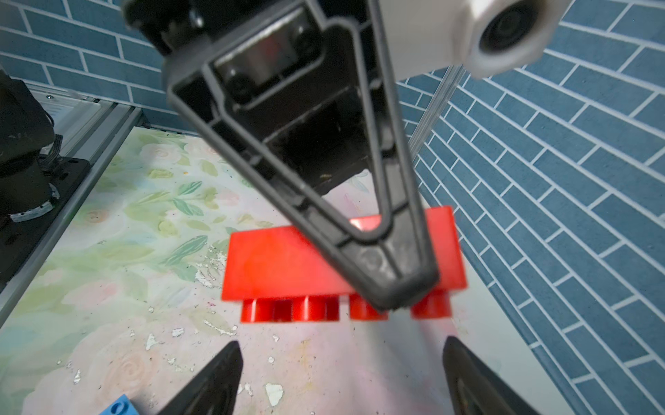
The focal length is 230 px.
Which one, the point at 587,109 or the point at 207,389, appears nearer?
the point at 207,389

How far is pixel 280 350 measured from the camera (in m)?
0.29

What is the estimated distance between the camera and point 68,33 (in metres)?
0.43

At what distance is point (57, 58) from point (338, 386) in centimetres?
72.8

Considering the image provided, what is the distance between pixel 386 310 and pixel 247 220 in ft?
1.30

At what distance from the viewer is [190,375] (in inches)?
9.72

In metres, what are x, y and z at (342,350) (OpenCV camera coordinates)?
(0.009, 0.173, 0.319)

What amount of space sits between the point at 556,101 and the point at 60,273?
0.83m

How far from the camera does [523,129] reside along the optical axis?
0.52 meters

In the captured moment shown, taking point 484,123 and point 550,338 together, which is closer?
point 550,338

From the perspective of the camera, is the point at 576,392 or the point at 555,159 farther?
the point at 555,159

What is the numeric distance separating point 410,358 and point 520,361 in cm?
22.7

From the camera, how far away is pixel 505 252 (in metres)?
0.53

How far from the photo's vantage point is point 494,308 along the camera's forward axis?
1.575 ft

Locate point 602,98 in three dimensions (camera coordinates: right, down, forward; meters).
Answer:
(0.461, -0.189, 0.405)

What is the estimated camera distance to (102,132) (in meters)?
0.44

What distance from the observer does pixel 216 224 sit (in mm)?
388

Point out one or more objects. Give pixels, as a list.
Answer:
- red brick (280, 266)
